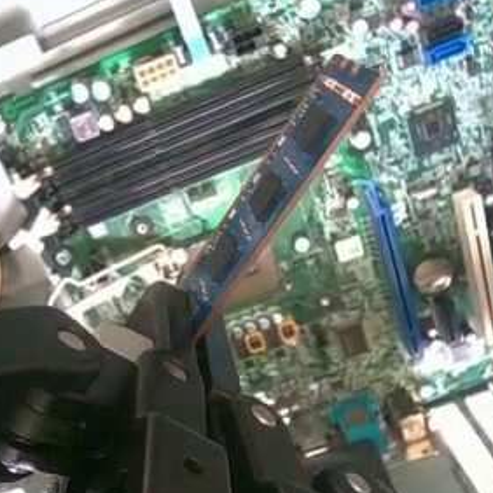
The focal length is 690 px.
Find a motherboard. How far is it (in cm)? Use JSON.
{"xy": [402, 291], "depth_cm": 35.7}
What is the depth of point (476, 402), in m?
0.394
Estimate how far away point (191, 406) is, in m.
0.111
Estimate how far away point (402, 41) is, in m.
0.306
